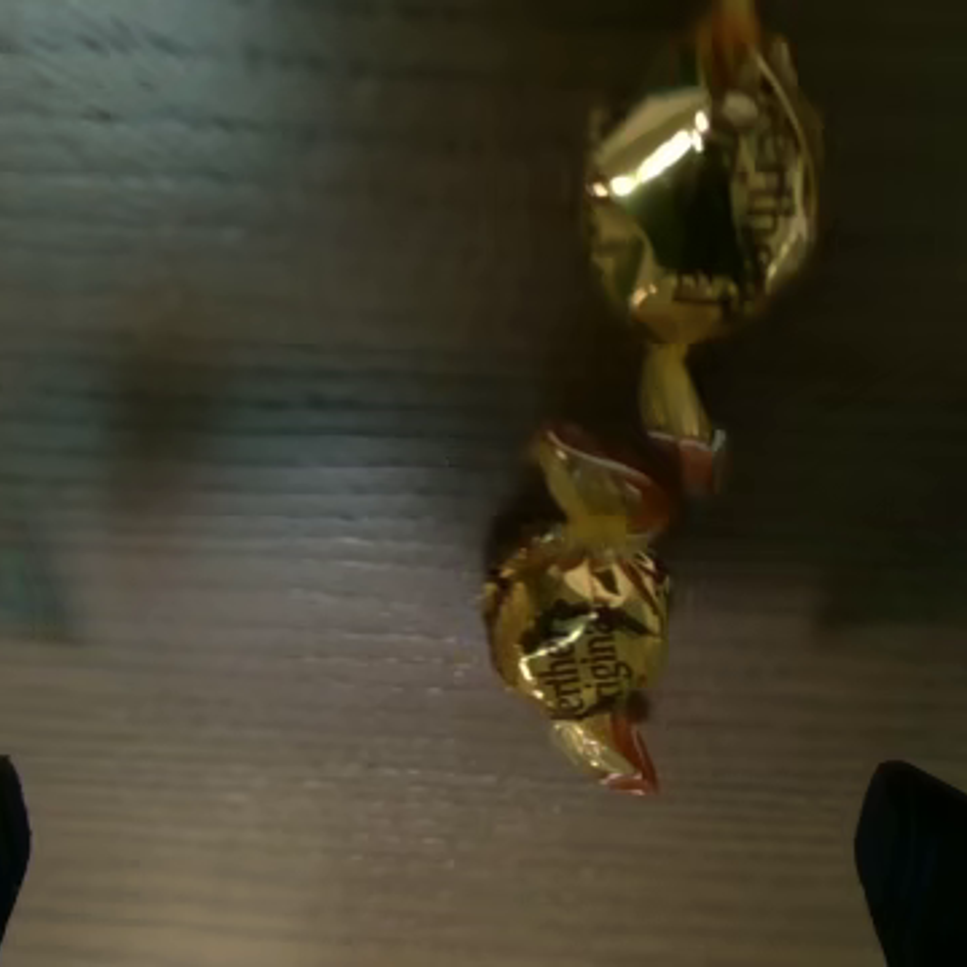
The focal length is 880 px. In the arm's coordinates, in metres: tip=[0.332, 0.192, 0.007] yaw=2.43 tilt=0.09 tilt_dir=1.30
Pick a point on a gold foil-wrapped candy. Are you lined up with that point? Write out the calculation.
Gold foil-wrapped candy: at (576, 589)
Spot straight below the gripper: (448, 646)
Gap right in the image ≈ 0.014 m
Gap up in the image ≈ 0.017 m
Image right, in the arm's axes = (cos(yaw), sin(yaw)) = (cos(2.43), sin(2.43)) = (-0.757, 0.653)
Image up, in the arm's axes = (-sin(yaw), cos(yaw)) = (-0.653, -0.757)
Move = gap right · image right + gap up · image up = 0.014 · (-0.757, 0.653) + 0.017 · (-0.653, -0.757) = (-0.022, -0.004) m
Goal = tip + move = (0.332, 0.192) + (-0.022, -0.004) = (0.310, 0.188) m
Distance to move = √((-0.022)² + (-0.004)²) = 0.022 m
Lined up (within 0.02 m)? 0.022 ≥ 0.02, so no
